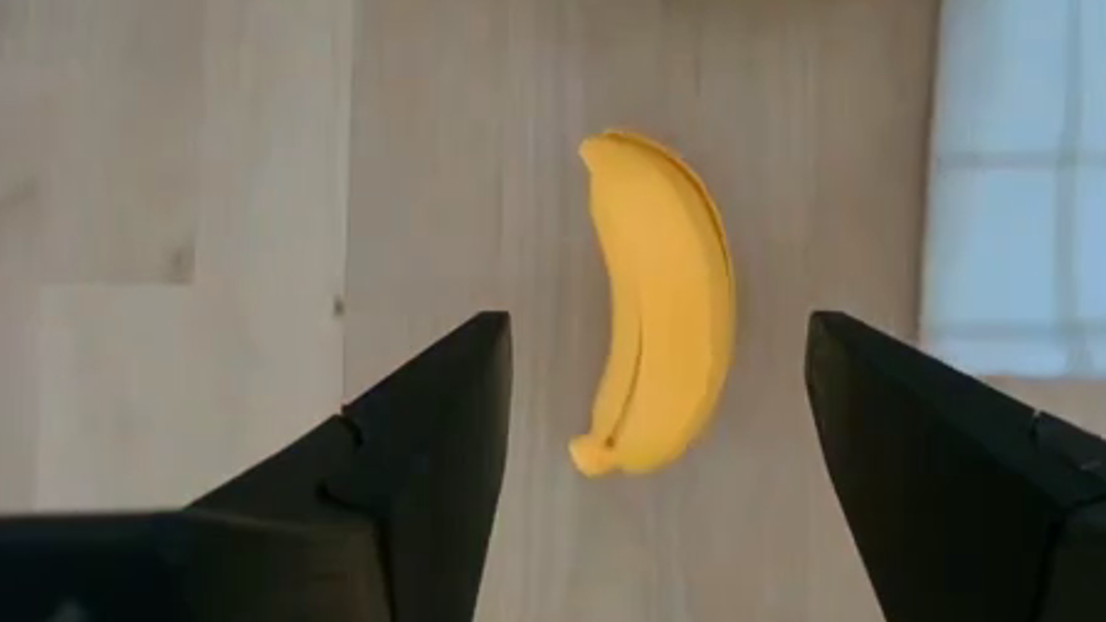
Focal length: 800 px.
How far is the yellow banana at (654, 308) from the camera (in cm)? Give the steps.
Actual span: about 8.8 cm
Opposite edges: (650, 469), (660, 144)
Span in the image = sqrt((660 - 650)^2 + (469 - 144)^2) = 325 px
Depth = focal length * actual span / span in the image = 800 * 8.8 / 325 = 21.7 cm
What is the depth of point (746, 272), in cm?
23.8
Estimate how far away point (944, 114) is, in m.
0.231
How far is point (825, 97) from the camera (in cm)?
23.9
